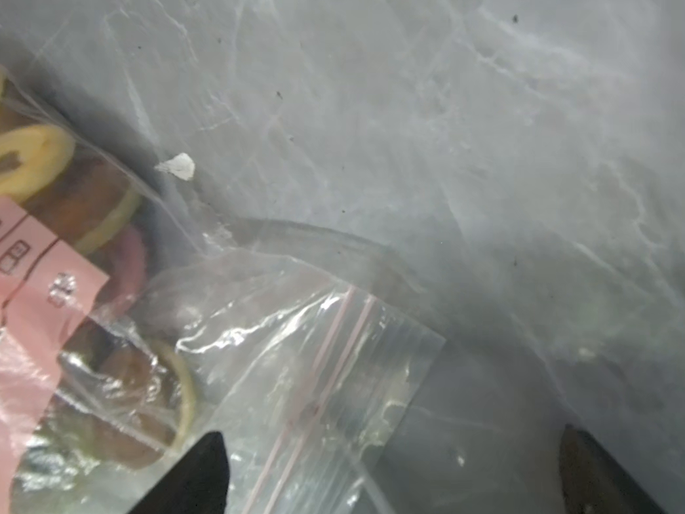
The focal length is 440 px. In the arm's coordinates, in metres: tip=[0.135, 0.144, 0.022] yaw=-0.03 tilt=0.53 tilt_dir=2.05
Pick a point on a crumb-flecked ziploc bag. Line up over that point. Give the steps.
Crumb-flecked ziploc bag: at (31, 324)
Spot straight below the gripper: (414, 424)
Error right in the image ≈ -0.077 m
Error up in the image ≈ 0.026 m
Image right, in the arm's axes = (cos(yaw), sin(yaw)) = (cos(-0.03), sin(-0.03)) = (1.000, -0.030)
Image up, in the arm's axes = (-sin(yaw), cos(yaw)) = (0.030, 1.000)
Move = error right × image right + error up × image up = -0.077 × (1.000, -0.030) + 0.026 × (0.030, 1.000) = (-0.076, 0.028) m
New position = tip + move = (0.135, 0.144) + (-0.076, 0.028) = (0.059, 0.172) m
Distance to move = √((-0.076)² + 0.028²) = 0.081 m
Already lined up (within 0.02 m)? 0.081 ≥ 0.02, so no
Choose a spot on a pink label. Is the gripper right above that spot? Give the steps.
Pink label: at (13, 286)
Spot straight below the gripper: (414, 424)
Error right in the image ≈ -0.081 m
Error up in the image ≈ 0.034 m
Image right, in the arm's axes = (cos(yaw), sin(yaw)) = (cos(-0.03), sin(-0.03)) = (1.000, -0.030)
Image up, in the arm's axes = (-sin(yaw), cos(yaw)) = (0.030, 1.000)
Move = error right × image right + error up × image up = -0.081 × (1.000, -0.030) + 0.034 × (0.030, 1.000) = (-0.080, 0.036) m
New position = tip + move = (0.135, 0.144) + (-0.080, 0.036) = (0.055, 0.180) m
Distance to move = √((-0.080)² + 0.036²) = 0.088 m
Lined up (within 0.02 m)? 0.088 ≥ 0.02, so no
